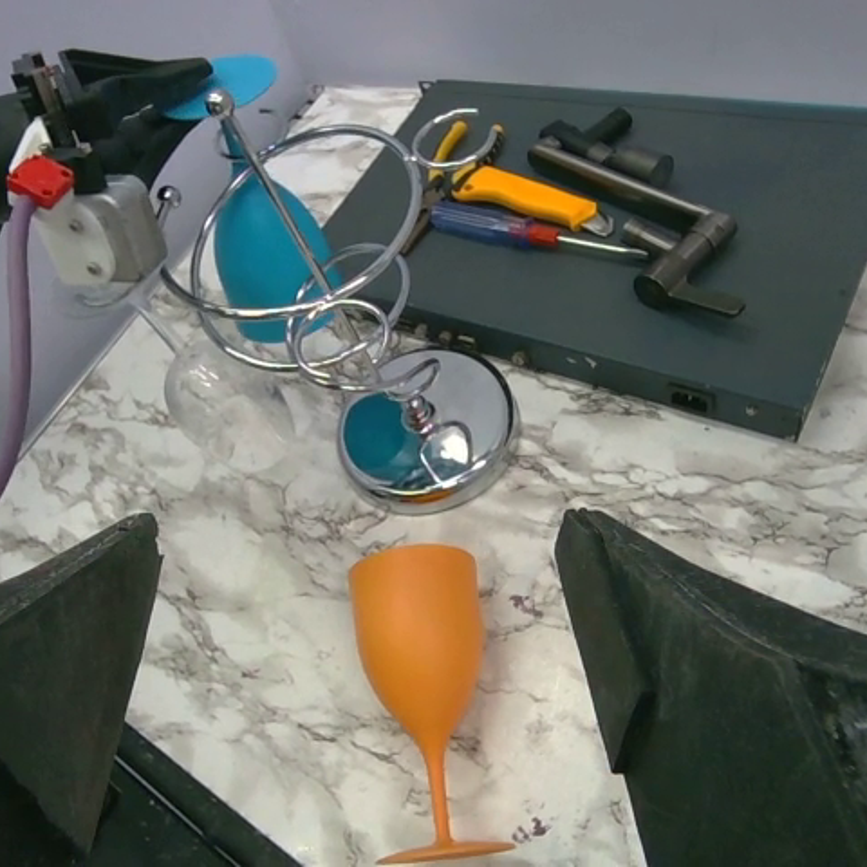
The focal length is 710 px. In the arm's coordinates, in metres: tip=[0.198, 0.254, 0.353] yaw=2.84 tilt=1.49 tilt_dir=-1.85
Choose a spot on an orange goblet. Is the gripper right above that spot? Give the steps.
Orange goblet: at (414, 591)
Going straight down, the gripper lands at: (561, 788)
Gap right in the picture ≈ -0.063 m
Gap up in the picture ≈ 0.100 m
Picture right, in the arm's axes = (cos(yaw), sin(yaw)) = (cos(2.84), sin(2.84)) = (-0.955, 0.297)
Picture up, in the arm's axes = (-sin(yaw), cos(yaw)) = (-0.297, -0.955)
Move = gap right × picture right + gap up × picture up = -0.063 × (-0.955, 0.297) + 0.100 × (-0.297, -0.955) = (0.030, -0.114) m
New position = tip + move = (0.198, 0.254) + (0.030, -0.114) = (0.228, 0.140) m
Length of the move = √(0.030² + (-0.114)²) = 0.118 m
Lined up (within 0.02 m)? 0.118 ≥ 0.02, so no
